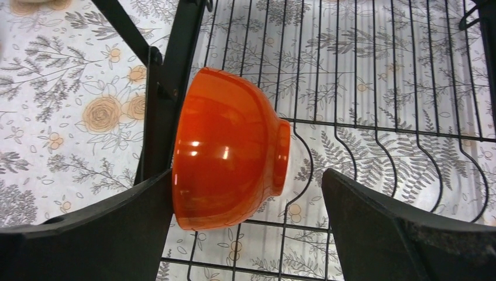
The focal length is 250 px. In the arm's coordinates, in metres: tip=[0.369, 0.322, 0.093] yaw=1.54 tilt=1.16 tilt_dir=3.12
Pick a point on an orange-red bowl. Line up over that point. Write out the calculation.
Orange-red bowl: pixel (228, 149)
Spot straight below the gripper: (249, 174)
Gap right in the picture ≈ -0.008 m
Gap up in the picture ≈ 0.009 m
Picture right, in the arm's axes = (cos(yaw), sin(yaw)) = (cos(1.54), sin(1.54)) = (0.031, 1.000)
Picture up, in the arm's axes = (-sin(yaw), cos(yaw)) = (-1.000, 0.031)
Move = gap right × picture right + gap up × picture up = -0.008 × (0.031, 1.000) + 0.009 × (-1.000, 0.031) = (-0.009, -0.008) m
New position = tip + move = (0.369, 0.322) + (-0.009, -0.008) = (0.360, 0.314) m
Length of the move = √((-0.009)² + (-0.008)²) = 0.012 m
Lined up before moving (within 0.02 m)? 0.012 < 0.02, so yes
